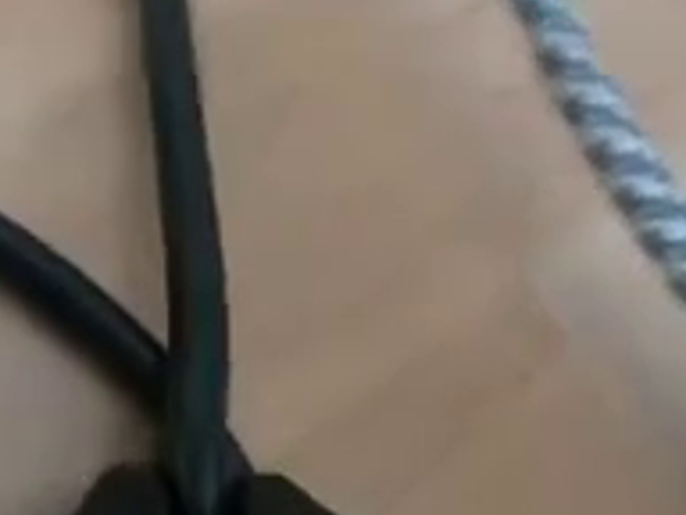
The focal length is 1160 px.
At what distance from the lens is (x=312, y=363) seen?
117mm

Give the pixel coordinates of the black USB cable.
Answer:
(173, 105)

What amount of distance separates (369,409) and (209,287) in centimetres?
2.2

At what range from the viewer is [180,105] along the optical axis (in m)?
0.112

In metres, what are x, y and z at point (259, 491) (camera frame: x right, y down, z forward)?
(-0.007, 0.020, 0.099)

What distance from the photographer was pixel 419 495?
119 millimetres

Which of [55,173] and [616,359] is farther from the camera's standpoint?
[616,359]

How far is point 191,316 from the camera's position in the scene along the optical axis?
0.106 m

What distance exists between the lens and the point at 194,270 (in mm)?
107

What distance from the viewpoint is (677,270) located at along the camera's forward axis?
5.08 inches

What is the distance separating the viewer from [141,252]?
11.0cm

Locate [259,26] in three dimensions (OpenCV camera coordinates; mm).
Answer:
(-9, -24, 125)

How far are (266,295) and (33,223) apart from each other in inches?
0.96

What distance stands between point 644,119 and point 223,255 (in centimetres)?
6.3

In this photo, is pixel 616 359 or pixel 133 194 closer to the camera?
pixel 133 194

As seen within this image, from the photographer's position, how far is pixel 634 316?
0.141 m
